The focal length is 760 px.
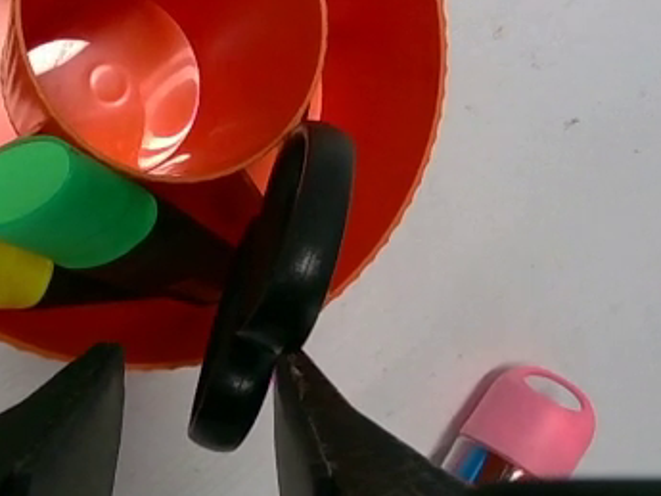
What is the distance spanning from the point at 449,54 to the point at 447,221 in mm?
65

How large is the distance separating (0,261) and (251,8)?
8.8 cm

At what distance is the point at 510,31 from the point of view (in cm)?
31.8

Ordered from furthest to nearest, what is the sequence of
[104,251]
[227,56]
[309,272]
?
[227,56], [104,251], [309,272]

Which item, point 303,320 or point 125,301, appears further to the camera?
point 125,301

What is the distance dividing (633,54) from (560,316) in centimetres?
11.7

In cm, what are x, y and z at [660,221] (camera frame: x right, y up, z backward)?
(14.5, 1.2, -35.9)

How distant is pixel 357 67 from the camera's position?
0.714ft

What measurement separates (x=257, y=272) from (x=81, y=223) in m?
0.035

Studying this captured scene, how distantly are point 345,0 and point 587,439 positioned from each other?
7.59 inches

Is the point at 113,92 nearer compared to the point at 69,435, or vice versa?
the point at 69,435

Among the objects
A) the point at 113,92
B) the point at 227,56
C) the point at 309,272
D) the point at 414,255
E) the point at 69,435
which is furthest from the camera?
the point at 414,255

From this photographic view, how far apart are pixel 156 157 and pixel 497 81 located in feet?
0.492

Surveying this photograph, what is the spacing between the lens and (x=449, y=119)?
309 mm

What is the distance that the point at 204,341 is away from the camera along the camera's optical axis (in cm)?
18.7

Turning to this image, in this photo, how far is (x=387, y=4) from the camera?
0.669 feet

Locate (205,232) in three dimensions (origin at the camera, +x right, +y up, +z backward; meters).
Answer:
(-0.030, 0.004, -0.179)

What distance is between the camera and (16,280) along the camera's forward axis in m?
0.150

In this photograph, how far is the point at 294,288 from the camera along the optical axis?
12.2cm

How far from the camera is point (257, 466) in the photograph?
285mm

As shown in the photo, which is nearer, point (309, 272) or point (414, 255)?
point (309, 272)

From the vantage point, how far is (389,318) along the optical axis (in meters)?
0.304

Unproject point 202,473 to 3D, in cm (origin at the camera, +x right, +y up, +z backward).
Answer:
(-4.8, -8.5, -27.5)
